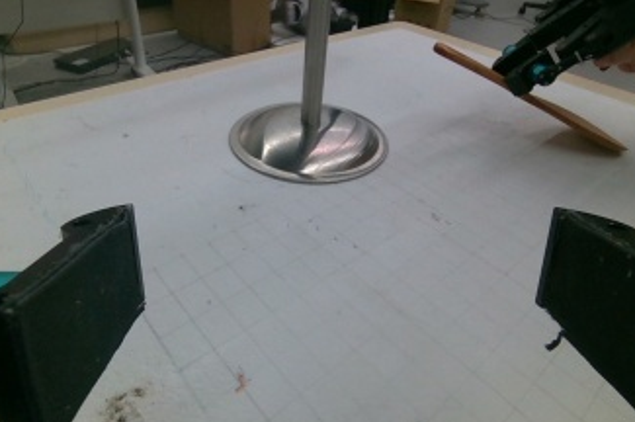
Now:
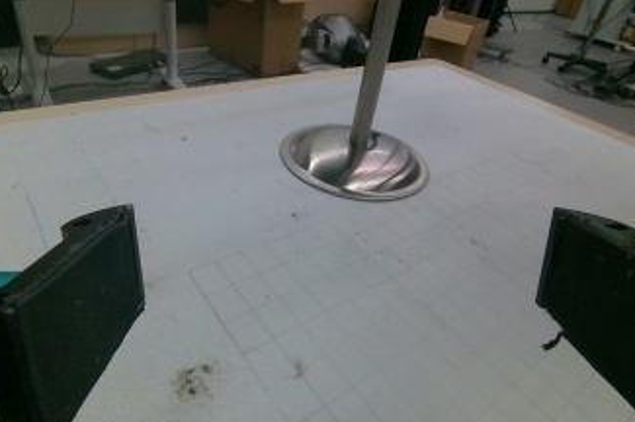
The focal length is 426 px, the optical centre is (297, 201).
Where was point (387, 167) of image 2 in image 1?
[346, 145]
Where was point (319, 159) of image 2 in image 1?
[271, 143]
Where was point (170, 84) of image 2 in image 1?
[140, 73]
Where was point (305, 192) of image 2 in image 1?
[254, 181]
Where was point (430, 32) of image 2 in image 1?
out of view
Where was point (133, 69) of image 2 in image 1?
[100, 61]
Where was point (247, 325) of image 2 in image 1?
[185, 337]
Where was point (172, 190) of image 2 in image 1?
[110, 194]
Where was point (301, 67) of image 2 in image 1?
[274, 42]
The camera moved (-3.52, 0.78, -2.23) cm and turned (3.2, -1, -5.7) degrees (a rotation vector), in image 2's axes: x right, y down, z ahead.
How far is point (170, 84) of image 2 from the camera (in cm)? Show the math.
Same point in image 1: (140, 73)
Lens distortion: small
Without the rotation = (140, 73) rotated by (-3.2, 1, 5.7) degrees = (163, 85)
Shift in x = 163 - 170 = -7 px, too small to triangulate
Estimated depth: about 205.6 cm
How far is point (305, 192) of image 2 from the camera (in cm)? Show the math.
Same point in image 1: (254, 181)
Lens distortion: small
Without the rotation = (254, 181) rotated by (-3.2, 1, 5.7) degrees = (263, 201)
Shift in x = 263 - 305 = -42 px
Pixels from centre = 263 - 297 = -34 px
Depth = (focal length * move right - pixels from centre * move ahead) / shift = (426 * (-3.52) - (-34) * (-2.23)) / (-42) = (-1499.52 - 75.82) / (-42) = -1575.34 / (-42) = 37.5 cm
